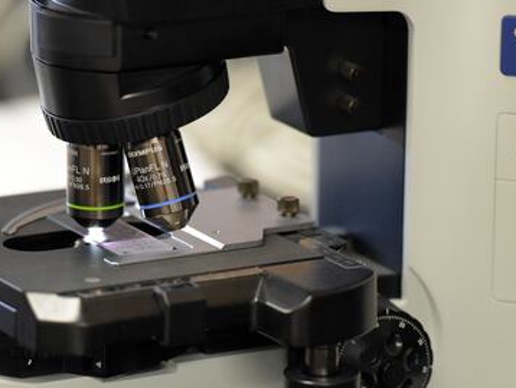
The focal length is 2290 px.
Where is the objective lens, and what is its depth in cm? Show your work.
Location: (163, 181)
Endpoints: (150, 139), (176, 228)
Span in the image = sqrt((176 - 150)**2 + (228 - 139)**2) = 93 px
Physical span ~ 4.0 cm
Distance from the camera = focal length * physical span / span in the image = 2290 * 4.0 / 93 = 98.5 cm
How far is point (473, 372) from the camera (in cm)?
103.6
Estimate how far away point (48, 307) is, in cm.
92.9
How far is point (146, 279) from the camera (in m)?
0.955
